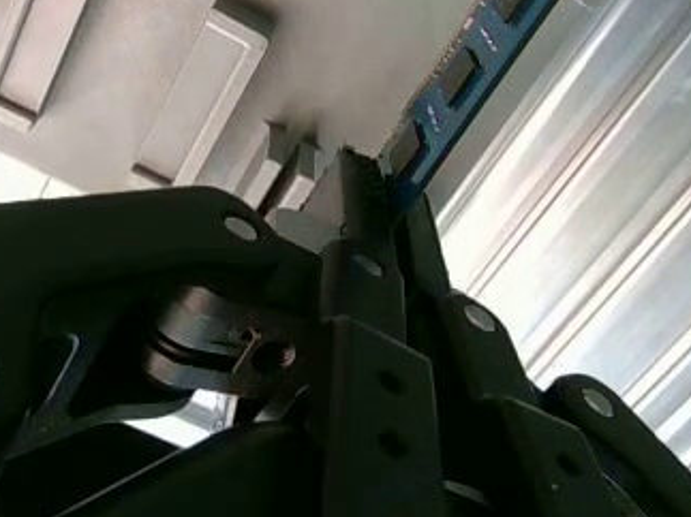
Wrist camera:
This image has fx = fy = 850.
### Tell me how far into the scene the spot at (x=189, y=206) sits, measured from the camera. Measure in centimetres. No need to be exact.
12

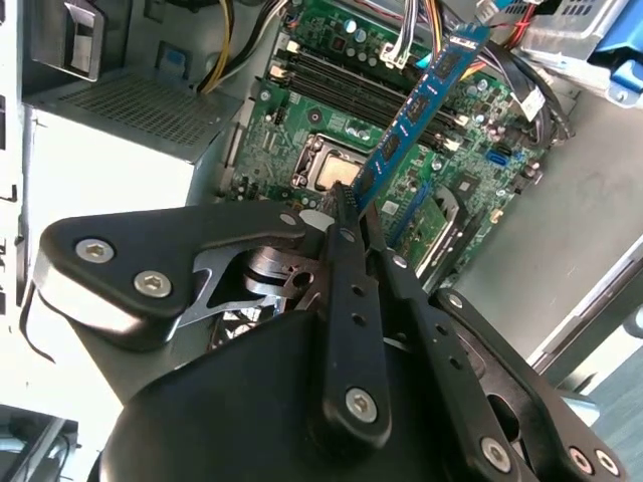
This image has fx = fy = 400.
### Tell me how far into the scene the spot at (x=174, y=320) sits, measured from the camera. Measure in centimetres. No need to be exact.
7

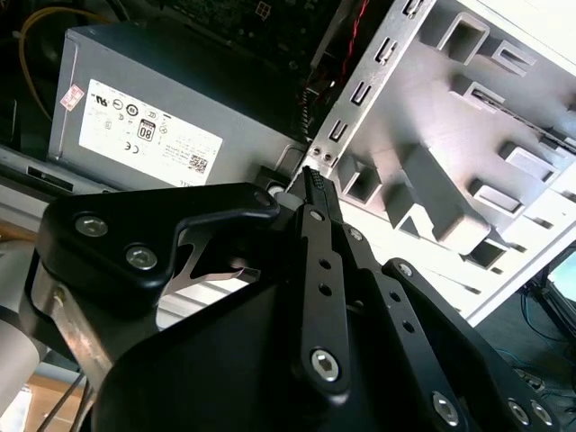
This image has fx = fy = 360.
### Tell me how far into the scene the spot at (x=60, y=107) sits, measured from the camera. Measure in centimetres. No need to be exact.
20

